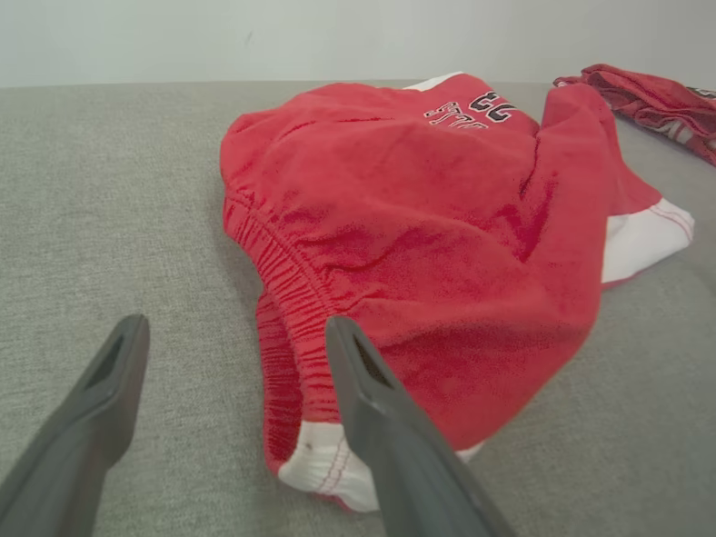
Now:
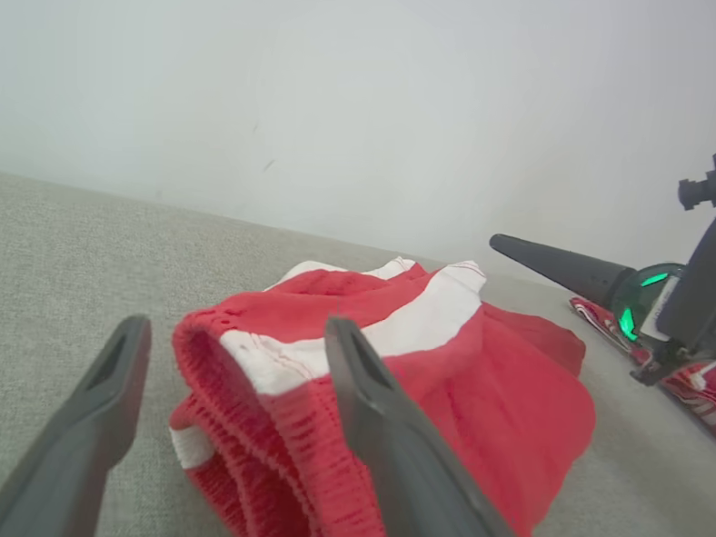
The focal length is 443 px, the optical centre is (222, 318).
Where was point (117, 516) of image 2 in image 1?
[126, 205]
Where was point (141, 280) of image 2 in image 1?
[131, 111]
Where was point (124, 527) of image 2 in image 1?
[130, 208]
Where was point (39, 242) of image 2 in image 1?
[56, 104]
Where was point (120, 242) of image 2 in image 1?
[114, 96]
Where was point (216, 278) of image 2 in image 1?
[191, 103]
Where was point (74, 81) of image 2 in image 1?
[62, 8]
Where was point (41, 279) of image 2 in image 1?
[61, 119]
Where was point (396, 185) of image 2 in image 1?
[374, 26]
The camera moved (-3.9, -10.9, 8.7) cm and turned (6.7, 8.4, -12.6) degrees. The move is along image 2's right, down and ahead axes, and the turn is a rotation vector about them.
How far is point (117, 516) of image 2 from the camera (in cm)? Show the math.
Same point in image 1: (126, 205)
Lens distortion: small
Without the rotation = (126, 205) rotated by (-6.7, -8.4, 12.6) degrees = (81, 230)
Parallax in y = 230 - 516 = -286 px
Pixels from centre = 230 - 318 = -88 px
Depth = (focal length × move down - pixels from centre × move ahead) / parallax = (443 × (-10.9) - (-88) × 8.7) / (-286) = (-4828.7 - (-765.6)) / (-286) = -4063.1 / (-286) = 14.2 cm
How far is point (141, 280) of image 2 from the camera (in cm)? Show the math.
Same point in image 1: (131, 111)
Lens distortion: small
Without the rotation = (131, 111) rotated by (-6.7, -8.4, 12.6) degrees = (109, 144)
Parallax in y = 144 - 280 = -136 px
Pixels from centre = 144 - 318 = -174 px
Depth = (focal length × move down - pixels from centre × move ahead) / parallax = (443 × (-10.9) - (-174) × 8.7) / (-136) = (-4828.7 - (-1513.8)) / (-136) = -3314.9 / (-136) = 24.4 cm
